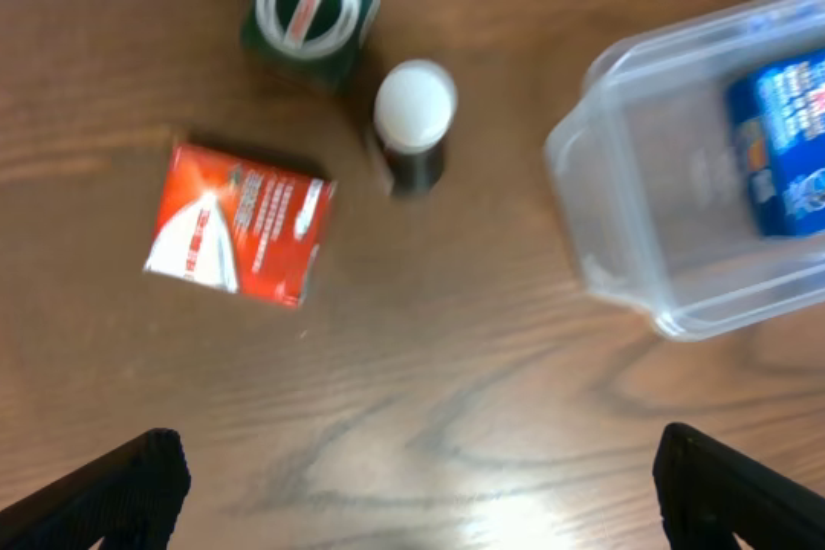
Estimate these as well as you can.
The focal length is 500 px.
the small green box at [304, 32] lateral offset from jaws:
Left: 2.2 inches.
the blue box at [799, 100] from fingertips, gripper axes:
Right: 8.8 inches, up: 1.6 inches, forward: 8.9 inches.
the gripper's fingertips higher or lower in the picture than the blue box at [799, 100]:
Lower.
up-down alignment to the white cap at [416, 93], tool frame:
Up: 2.0 inches.
